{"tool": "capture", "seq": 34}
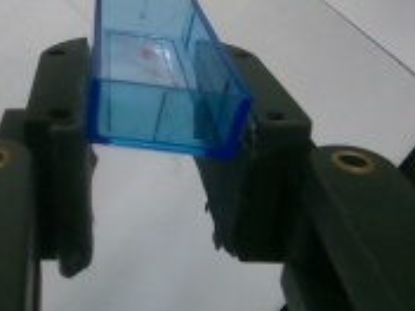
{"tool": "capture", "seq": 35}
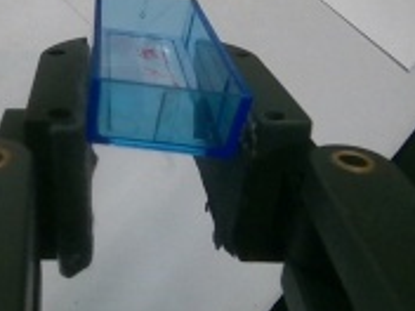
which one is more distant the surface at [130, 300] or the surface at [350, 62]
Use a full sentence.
Comparing how far the surface at [130, 300] and the surface at [350, 62] are from the camera, the farther is the surface at [350, 62].

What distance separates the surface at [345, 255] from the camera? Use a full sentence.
From where the picture was taken, the surface at [345, 255] is about 2.8 inches away.

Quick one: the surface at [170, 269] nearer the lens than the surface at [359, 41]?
Yes.

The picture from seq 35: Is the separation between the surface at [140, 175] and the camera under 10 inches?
Yes.

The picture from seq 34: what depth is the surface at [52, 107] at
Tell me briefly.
The surface at [52, 107] is at a depth of 3.3 inches.

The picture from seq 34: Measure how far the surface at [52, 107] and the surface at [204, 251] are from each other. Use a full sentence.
A string stretched from the surface at [52, 107] to the surface at [204, 251] would measure 4.2 inches.

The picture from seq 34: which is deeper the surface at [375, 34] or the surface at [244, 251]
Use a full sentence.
Between the surface at [244, 251] and the surface at [375, 34], the one that lies farther from the camera is the surface at [375, 34].

